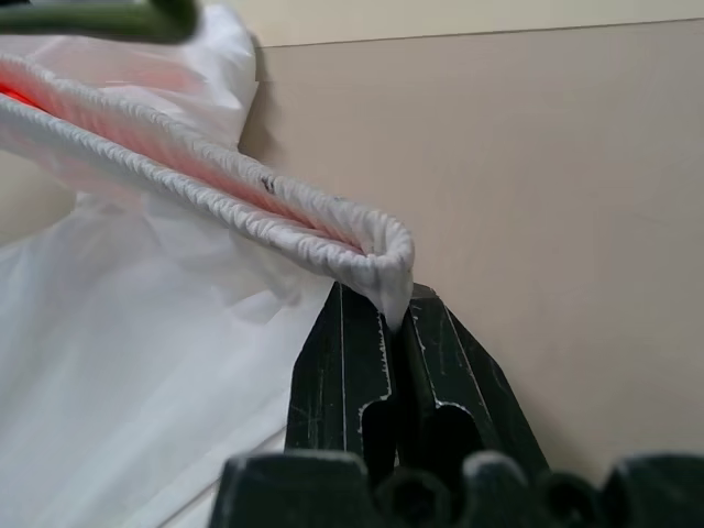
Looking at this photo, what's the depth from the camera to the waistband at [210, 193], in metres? 0.086 metres
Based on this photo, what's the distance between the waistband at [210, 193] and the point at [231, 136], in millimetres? 186 millimetres
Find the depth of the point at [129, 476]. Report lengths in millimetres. 154 millimetres
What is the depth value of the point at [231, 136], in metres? 0.257 metres
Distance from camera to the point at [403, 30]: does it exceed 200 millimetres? yep
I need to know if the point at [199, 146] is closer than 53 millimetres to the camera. nope
